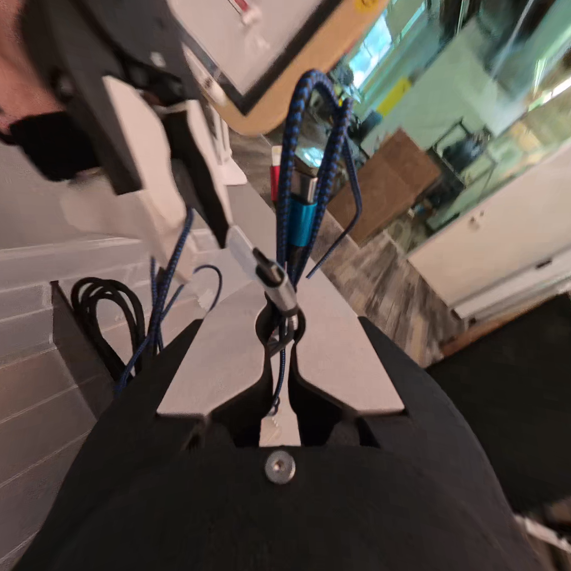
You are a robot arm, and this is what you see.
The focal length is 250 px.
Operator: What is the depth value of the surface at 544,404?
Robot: 55.0 centimetres
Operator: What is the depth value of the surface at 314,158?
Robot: 305.0 centimetres
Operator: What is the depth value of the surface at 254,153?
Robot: 244.2 centimetres
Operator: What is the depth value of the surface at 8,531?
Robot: 13.6 centimetres
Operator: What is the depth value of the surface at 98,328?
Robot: 16.3 centimetres
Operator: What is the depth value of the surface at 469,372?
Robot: 57.0 centimetres
